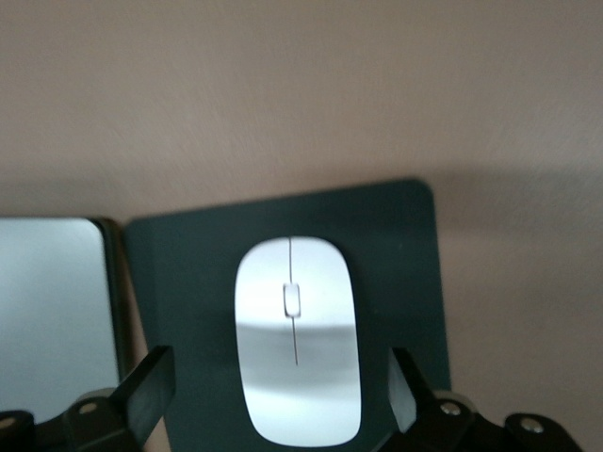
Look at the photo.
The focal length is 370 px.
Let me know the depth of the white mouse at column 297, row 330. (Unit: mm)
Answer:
I'd say 171 millimetres.
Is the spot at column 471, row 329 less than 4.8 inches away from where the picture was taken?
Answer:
nope
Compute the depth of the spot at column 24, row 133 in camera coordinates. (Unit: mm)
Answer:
Somewhere near 189 millimetres.
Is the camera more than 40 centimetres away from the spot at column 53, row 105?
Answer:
nope
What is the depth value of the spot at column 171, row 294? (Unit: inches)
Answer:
About 7.7 inches from the camera.
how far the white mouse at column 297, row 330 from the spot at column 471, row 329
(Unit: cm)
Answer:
~8.9 centimetres
